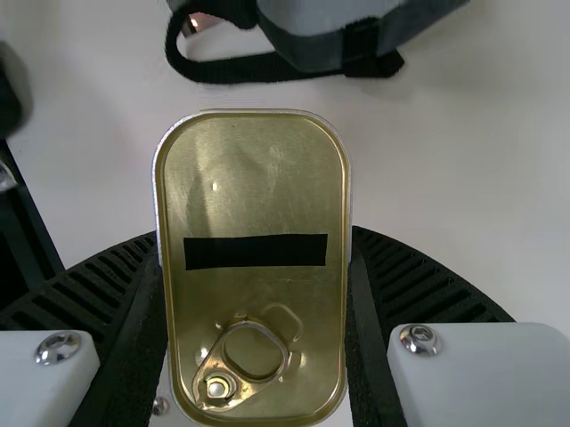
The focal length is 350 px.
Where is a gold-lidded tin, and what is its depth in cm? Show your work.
Position in the image: (252, 182)
Endpoints: (163, 269), (347, 266)
Span in pixels = √((347 - 163)² + (269 - 266)²) = 184 px
Actual span ≈ 5.2 cm
Depth = focal length × actual span / span in pixels = 350 × 5.2 / 184 = 9.9 cm
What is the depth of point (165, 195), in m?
0.097
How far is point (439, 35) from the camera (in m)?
0.277
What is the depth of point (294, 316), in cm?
10.2
